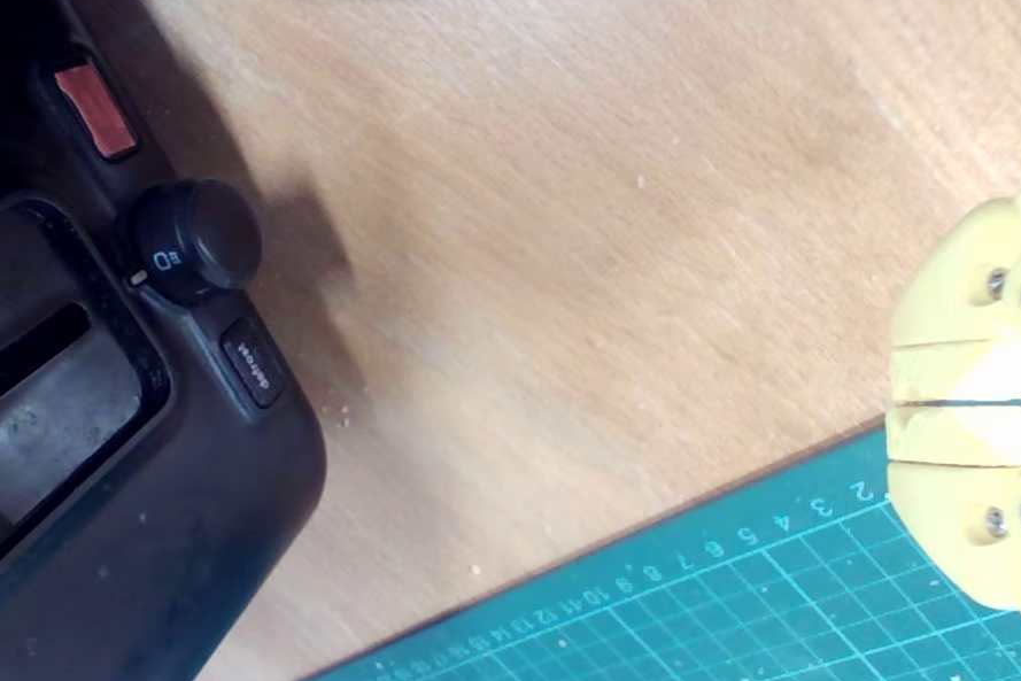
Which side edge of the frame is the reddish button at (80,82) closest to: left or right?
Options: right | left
left
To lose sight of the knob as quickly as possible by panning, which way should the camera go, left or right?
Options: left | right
right
